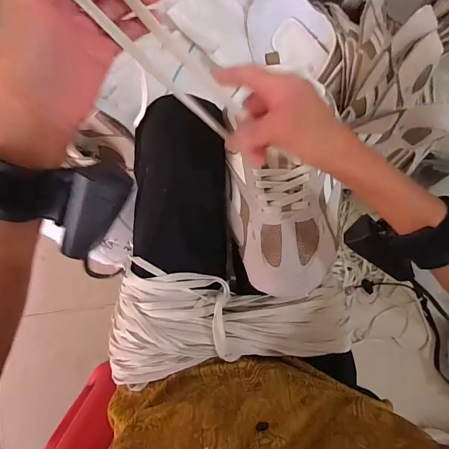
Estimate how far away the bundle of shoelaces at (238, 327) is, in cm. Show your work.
Edge pixels: (112, 320), (351, 343)
Physical size ~ 28.8 cm
Size in the image = sqrt((351 - 112)**2 + (343 - 320)**2) = 240 px
Focal length ~ 340 px
Distance = focal length * physical size / size in the image = 340 * 28.8 / 240 = 40.8 cm
